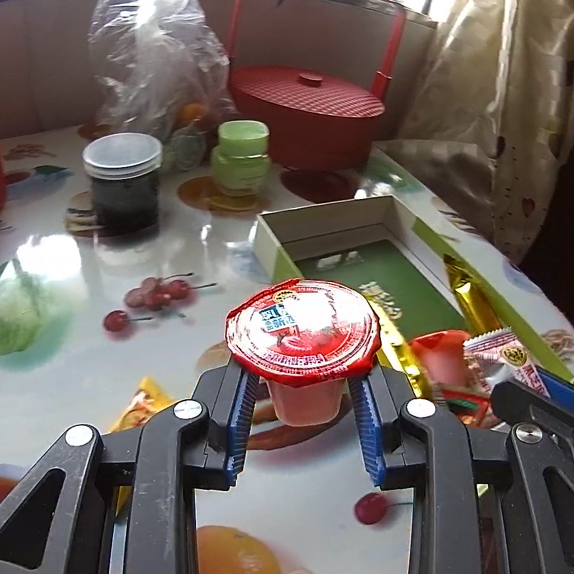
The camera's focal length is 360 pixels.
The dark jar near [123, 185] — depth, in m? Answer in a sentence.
The range from the camera to the dark jar near [123, 185] is 0.273 metres.
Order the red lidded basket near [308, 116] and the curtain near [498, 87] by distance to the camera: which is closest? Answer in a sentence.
The red lidded basket near [308, 116] and the curtain near [498, 87] differ in depth, and the closer of them is the red lidded basket.
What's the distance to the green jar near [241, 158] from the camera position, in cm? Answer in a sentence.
Along the camera's viewing axis, the green jar near [241, 158] is 33.6 centimetres out.
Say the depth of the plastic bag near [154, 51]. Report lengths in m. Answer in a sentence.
The distance from the camera to the plastic bag near [154, 51] is 0.305 metres.
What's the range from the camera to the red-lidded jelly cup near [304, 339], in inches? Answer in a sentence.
The red-lidded jelly cup near [304, 339] is at a depth of 4.1 inches.
